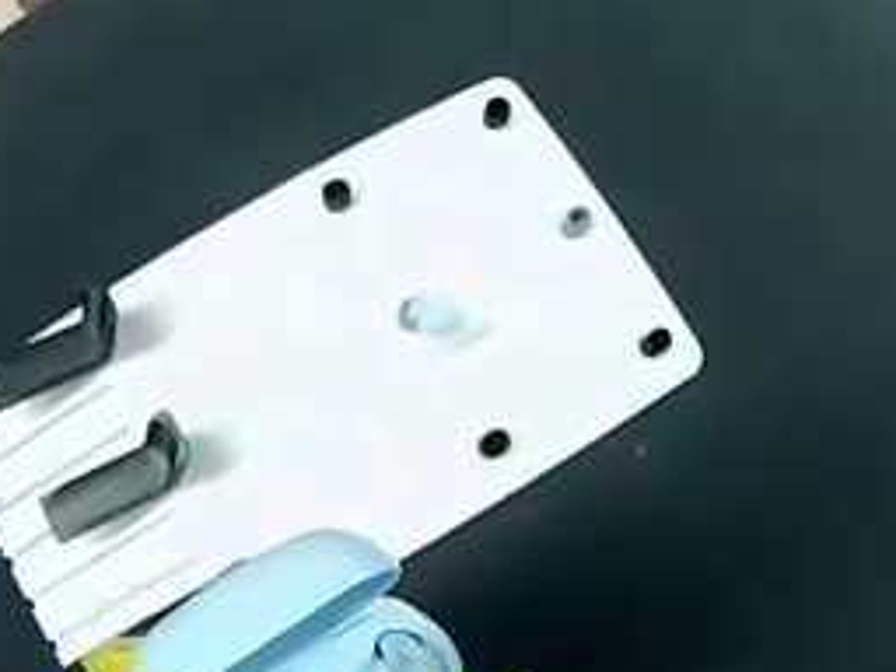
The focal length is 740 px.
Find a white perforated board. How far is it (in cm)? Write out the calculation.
Location: (337, 411)
Edges: (218, 226), (409, 552)
Apparent size = sqrt((409 - 218)**2 + (552 - 226)**2) = 378 px
True size ~ 15.7 cm
Distance from the camera = focal length * true size / apparent size = 740 * 15.7 / 378 = 30.7 cm
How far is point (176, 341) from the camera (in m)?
0.29
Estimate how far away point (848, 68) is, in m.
0.32
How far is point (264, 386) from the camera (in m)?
0.29
